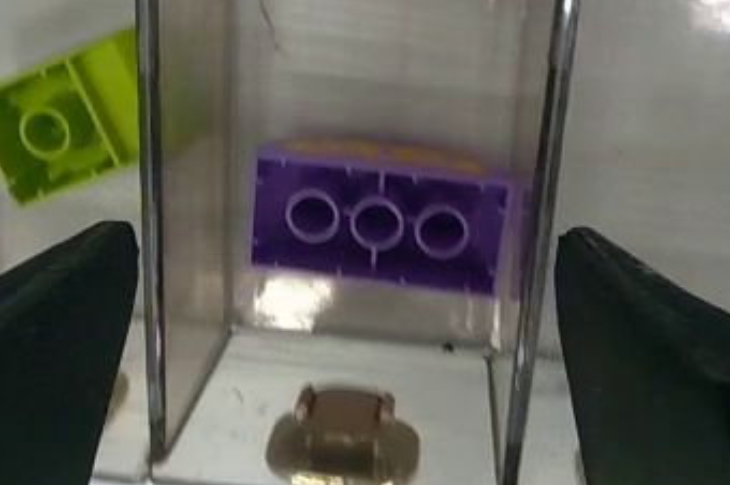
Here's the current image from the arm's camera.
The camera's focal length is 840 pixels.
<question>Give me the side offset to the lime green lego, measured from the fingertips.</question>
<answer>Left: 0.07 metres.</answer>
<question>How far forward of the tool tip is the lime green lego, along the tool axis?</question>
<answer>0.05 metres.</answer>
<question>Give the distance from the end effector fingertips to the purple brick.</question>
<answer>0.06 metres.</answer>
